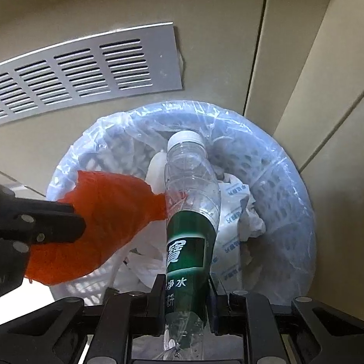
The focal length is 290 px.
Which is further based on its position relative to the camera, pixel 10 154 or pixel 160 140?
pixel 10 154

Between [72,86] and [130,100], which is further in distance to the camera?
[130,100]

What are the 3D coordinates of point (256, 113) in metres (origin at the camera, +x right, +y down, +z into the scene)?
(0.076, -0.071, 0.286)

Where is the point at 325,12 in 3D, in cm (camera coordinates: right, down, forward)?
(9.6, -11.9, 15.5)

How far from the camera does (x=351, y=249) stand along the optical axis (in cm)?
16.2

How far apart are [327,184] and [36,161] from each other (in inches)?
13.56

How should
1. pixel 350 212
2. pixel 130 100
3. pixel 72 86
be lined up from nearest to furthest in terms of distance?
pixel 350 212, pixel 72 86, pixel 130 100

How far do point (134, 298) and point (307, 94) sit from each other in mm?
206

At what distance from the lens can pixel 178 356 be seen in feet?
0.322

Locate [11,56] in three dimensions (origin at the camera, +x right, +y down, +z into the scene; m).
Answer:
(-0.129, -0.100, 0.179)

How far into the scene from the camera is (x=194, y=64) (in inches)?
8.45

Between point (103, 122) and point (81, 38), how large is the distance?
3.77 inches

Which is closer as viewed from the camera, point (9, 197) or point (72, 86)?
point (9, 197)

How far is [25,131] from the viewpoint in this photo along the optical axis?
28.4 centimetres

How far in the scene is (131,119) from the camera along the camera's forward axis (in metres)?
0.262

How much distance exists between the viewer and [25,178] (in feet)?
1.328

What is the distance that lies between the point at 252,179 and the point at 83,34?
0.201m

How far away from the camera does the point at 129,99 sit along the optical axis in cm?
25.4

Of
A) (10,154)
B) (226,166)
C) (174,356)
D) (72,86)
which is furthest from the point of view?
(10,154)

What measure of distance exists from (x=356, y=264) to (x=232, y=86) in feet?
0.575

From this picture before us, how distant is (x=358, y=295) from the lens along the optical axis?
14.7cm

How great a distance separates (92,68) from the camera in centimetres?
21.0

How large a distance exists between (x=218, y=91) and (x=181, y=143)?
8.2 centimetres
